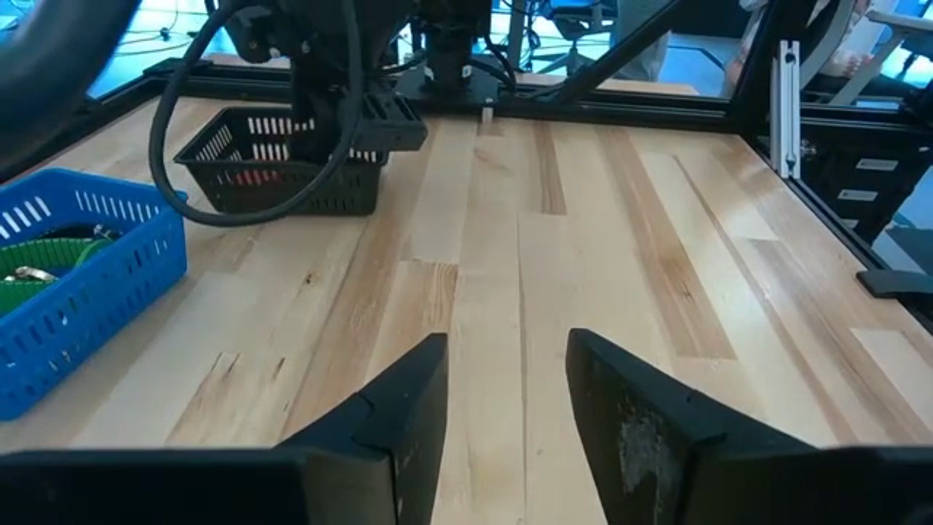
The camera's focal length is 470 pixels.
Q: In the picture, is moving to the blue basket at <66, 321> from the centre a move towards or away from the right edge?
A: Away from.
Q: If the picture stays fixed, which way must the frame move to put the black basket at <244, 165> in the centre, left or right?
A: Left.
